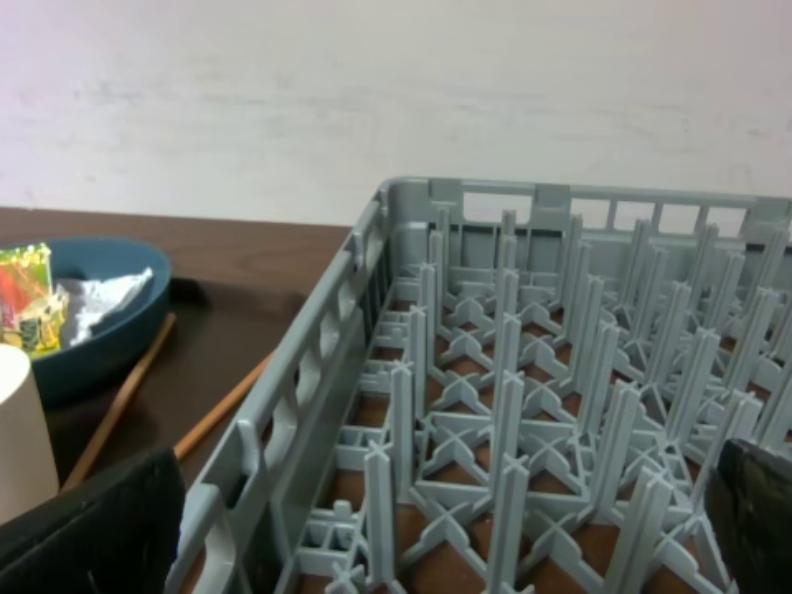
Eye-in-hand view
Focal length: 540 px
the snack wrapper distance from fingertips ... 43.7 cm
